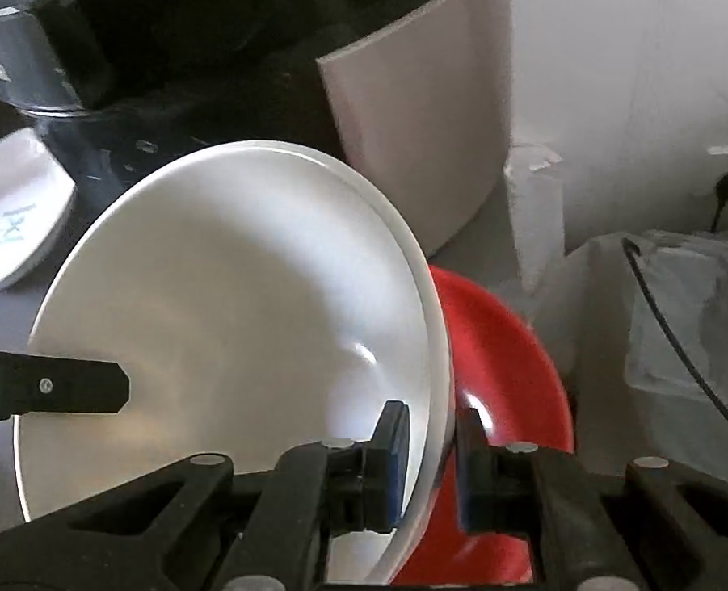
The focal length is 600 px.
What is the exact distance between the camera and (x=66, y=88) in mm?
181

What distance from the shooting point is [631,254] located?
0.54 meters

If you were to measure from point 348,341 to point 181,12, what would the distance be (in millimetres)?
117

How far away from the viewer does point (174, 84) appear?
0.606 ft

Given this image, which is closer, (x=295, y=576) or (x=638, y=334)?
(x=295, y=576)

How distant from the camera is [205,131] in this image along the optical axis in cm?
20.1

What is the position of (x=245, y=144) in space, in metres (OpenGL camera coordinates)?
(-0.033, 0.041, -0.159)

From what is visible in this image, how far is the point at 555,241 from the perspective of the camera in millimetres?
716

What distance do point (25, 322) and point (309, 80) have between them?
33.3 centimetres

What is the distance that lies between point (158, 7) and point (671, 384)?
54.0 centimetres

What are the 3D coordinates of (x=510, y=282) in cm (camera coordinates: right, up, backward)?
(8.6, 0.8, -34.4)

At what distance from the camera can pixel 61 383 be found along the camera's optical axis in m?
0.16

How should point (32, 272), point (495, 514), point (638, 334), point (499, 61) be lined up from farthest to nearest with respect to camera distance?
point (638, 334), point (32, 272), point (499, 61), point (495, 514)

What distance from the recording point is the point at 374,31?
7.73 inches

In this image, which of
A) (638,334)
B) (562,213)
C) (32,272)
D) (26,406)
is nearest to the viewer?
(26,406)

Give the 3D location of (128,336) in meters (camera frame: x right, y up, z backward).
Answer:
(-0.079, -0.014, -0.190)

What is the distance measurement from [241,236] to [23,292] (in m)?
0.34

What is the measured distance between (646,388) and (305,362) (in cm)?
45.2

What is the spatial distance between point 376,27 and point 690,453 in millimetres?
486

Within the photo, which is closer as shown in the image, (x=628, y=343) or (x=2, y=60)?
(x=2, y=60)

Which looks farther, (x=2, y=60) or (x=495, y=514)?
(x=2, y=60)

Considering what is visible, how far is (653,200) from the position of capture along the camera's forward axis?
2.382 feet

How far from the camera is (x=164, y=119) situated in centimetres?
19.5
